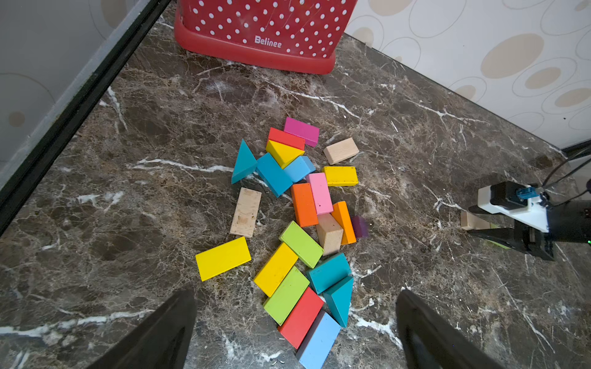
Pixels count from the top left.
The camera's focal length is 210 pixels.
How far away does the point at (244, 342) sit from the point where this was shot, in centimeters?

24.6cm

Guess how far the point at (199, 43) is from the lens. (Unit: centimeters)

32.1cm

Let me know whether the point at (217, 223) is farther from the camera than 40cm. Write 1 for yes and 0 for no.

0

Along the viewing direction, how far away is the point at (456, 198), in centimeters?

42.7cm

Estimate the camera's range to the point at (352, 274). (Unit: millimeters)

311mm

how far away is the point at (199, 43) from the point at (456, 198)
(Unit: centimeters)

54.9cm

